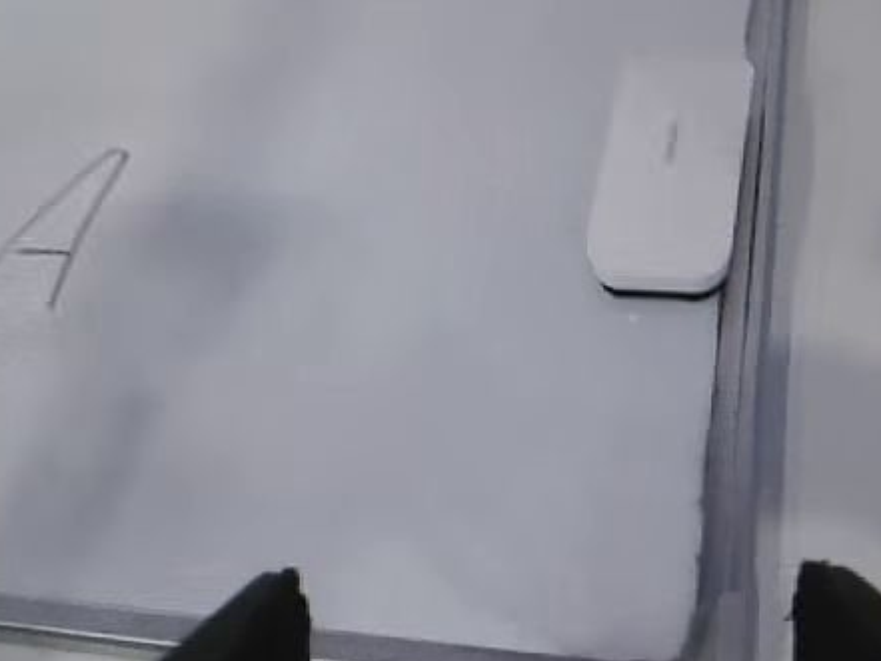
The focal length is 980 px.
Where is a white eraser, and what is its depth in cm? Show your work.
Location: (662, 220)
Edge pixels: (602, 164), (737, 181)
Apparent size = √((737 − 602)² + (181 − 164)²) = 136 px
Physical size ≈ 6.0 cm
Distance from the camera = focal length × physical size / apparent size = 980 × 6.0 / 136 = 43.2 cm
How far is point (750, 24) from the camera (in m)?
0.51
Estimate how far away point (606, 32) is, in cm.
52.5
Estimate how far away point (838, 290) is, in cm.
43.0
